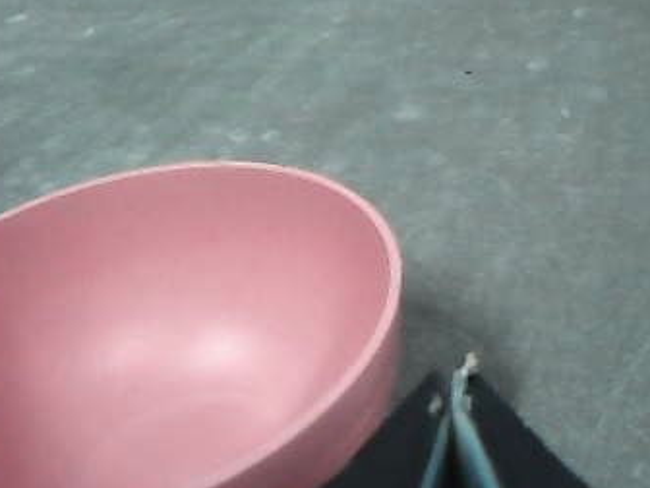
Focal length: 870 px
range to point x=434, y=409 ... 11.4 centimeters
range to point x=231, y=109 ... 51.3 centimeters
range to point x=637, y=268 ... 33.2 centimeters
range to point x=538, y=483 ... 9.3 centimeters
range to point x=200, y=274 ... 31.4 centimeters
